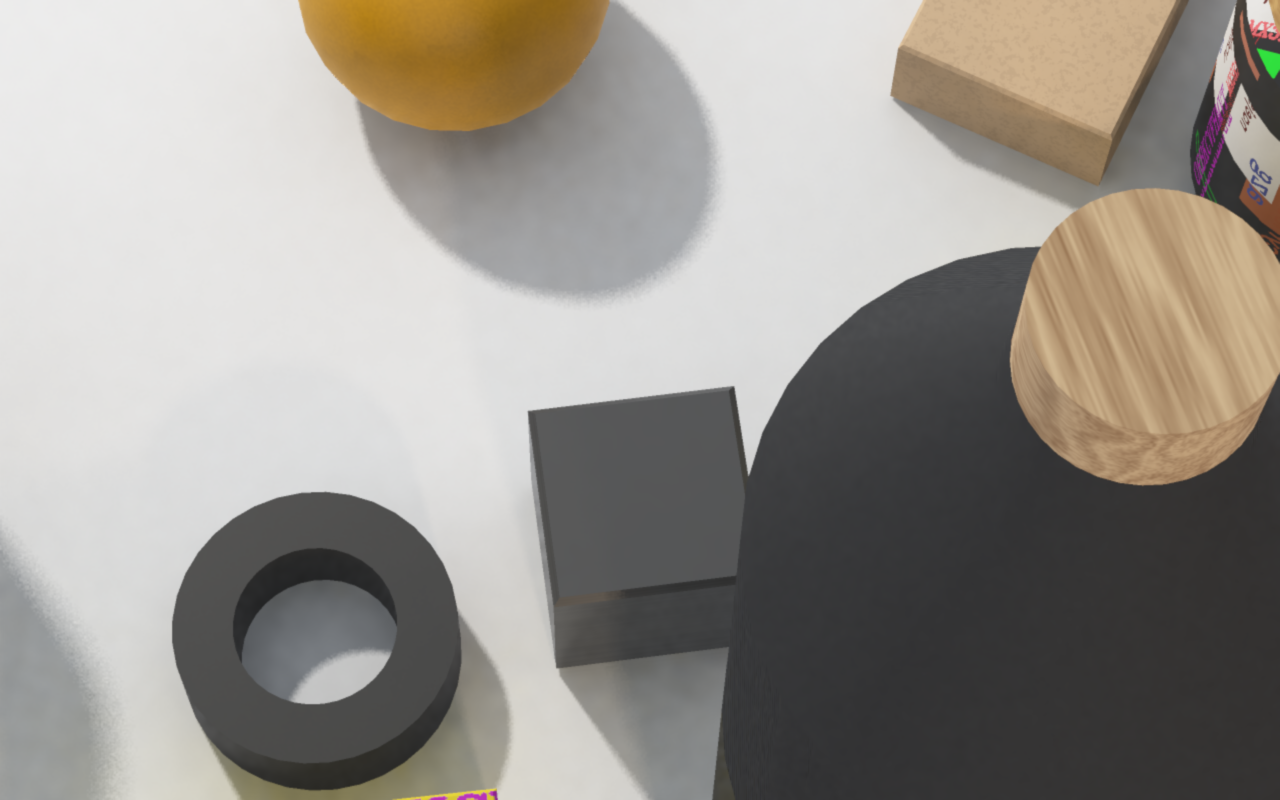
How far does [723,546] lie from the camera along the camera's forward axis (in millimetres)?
671

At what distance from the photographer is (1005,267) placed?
0.46 metres

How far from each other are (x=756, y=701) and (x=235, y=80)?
1.020 feet

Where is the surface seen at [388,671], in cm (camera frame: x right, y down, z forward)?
(-4.9, 5.3, 68.3)

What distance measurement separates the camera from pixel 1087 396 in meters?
0.39

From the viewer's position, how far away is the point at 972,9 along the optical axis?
73.4 centimetres

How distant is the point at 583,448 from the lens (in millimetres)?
678

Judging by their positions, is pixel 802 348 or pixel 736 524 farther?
pixel 802 348

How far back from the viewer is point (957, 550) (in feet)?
1.40

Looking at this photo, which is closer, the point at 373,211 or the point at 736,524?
the point at 736,524

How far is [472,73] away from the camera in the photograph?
0.71m

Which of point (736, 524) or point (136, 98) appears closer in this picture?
point (736, 524)

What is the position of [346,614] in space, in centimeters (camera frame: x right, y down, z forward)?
(-5.9, 4.3, 70.8)

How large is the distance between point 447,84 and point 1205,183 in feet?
0.52

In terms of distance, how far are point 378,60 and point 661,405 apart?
0.305 ft

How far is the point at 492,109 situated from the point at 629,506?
0.311 ft

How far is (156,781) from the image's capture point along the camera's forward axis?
69.4cm
